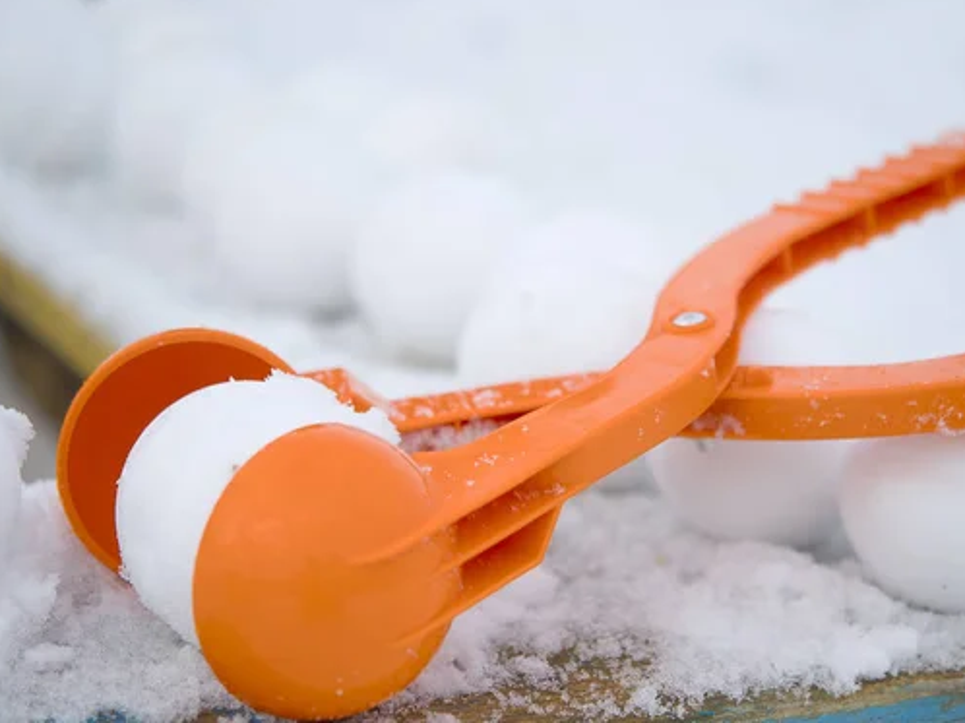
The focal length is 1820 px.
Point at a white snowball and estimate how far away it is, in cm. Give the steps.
Location: (202, 475)
Edge pixels: (123, 574), (297, 377)
Size in the image = sqrt((297 - 123)**2 + (574 - 377)**2) = 263 px
Physical size ~ 6.8 cm
Distance from the camera = focal length * physical size / size in the image = 1820 * 6.8 / 263 = 47.1 cm
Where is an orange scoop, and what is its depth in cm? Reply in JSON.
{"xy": [485, 506], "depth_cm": 48.6}
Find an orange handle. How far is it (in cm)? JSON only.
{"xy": [673, 361], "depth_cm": 52.5}
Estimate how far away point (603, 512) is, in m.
0.613
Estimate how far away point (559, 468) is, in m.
0.491
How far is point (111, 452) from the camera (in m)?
0.540
